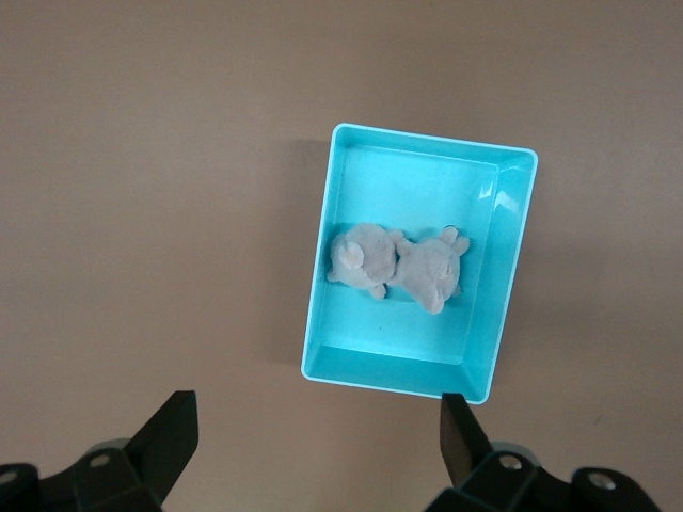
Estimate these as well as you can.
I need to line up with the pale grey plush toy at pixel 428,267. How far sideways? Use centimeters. 11.8 to the right
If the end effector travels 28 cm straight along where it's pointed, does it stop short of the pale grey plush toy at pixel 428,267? yes
